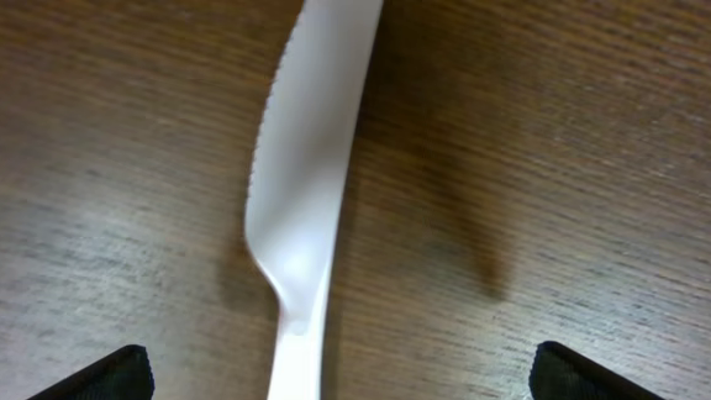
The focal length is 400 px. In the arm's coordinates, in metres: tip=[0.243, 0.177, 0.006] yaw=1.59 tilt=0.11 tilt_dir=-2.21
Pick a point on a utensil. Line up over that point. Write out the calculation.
Utensil: pixel (306, 136)
Where the gripper would land: (347, 318)
Gap right in the image ≈ -0.010 m
Gap up in the image ≈ 0.050 m
Image right, in the arm's axes = (cos(yaw), sin(yaw)) = (cos(1.59), sin(1.59)) = (-0.019, 1.000)
Image up, in the arm's axes = (-sin(yaw), cos(yaw)) = (-1.000, -0.019)
Move = gap right * image right + gap up * image up = -0.010 * (-0.019, 1.000) + 0.050 * (-1.000, -0.019) = (-0.050, -0.011) m
Target = tip + move = (0.243, 0.177) + (-0.050, -0.011) = (0.193, 0.166) m
Length of the move = sqrt((-0.050)^2 + (-0.011)^2) = 0.051 m
Already lined up (within 0.02 m)? 0.051 >= 0.02, so no
